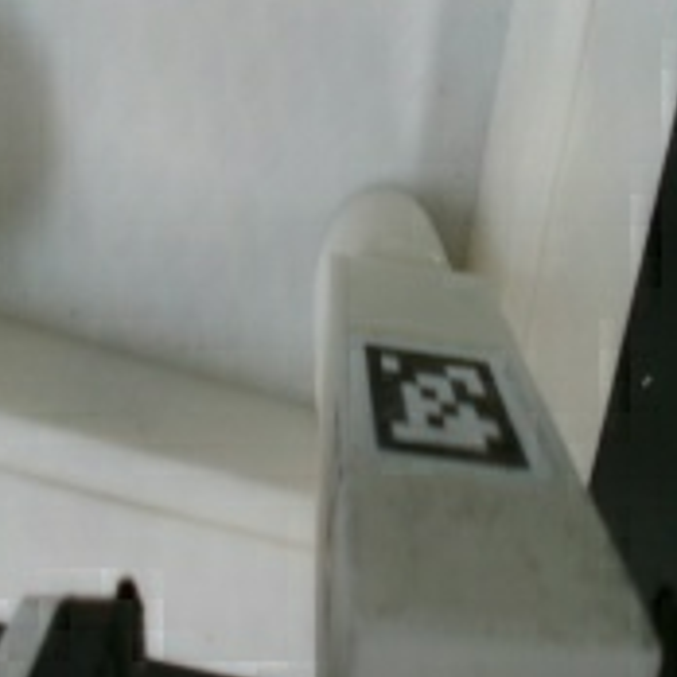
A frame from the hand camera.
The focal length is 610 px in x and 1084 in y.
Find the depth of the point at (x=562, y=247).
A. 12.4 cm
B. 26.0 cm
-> A
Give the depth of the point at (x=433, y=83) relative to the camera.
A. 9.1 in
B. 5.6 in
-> B
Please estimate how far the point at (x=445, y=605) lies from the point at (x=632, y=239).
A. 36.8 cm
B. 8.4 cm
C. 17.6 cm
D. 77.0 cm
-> B
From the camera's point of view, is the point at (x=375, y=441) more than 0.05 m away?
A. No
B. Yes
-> B
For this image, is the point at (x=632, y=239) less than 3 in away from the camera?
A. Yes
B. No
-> B
